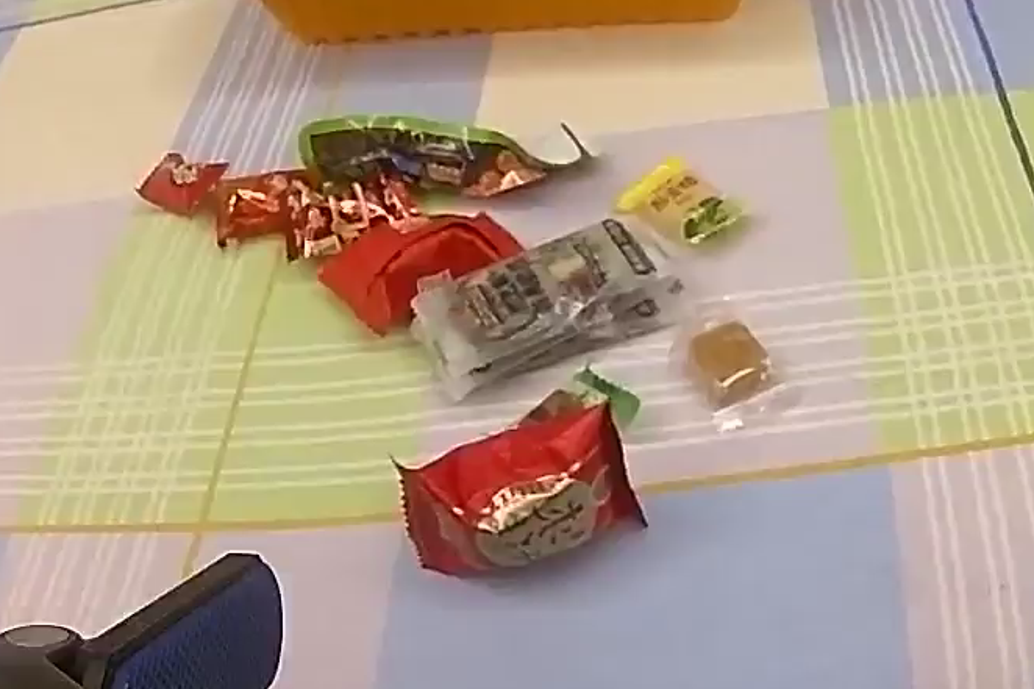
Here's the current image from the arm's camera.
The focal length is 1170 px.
From the camera's viewpoint, would 'go left of the shiny red candies' be a good hint for finding the yellow sweet?
A. no B. yes
Answer: A
Suppose the yellow sweet and the flat red sachet at (419, 263) trade spots. Would the yellow sweet then be the one farther right in the image?
A. no B. yes
Answer: A
Compared with panning right, does panning the camera left carry more or less chance of the shiny red candies blocking the middle of the view?
A. less B. more
Answer: B
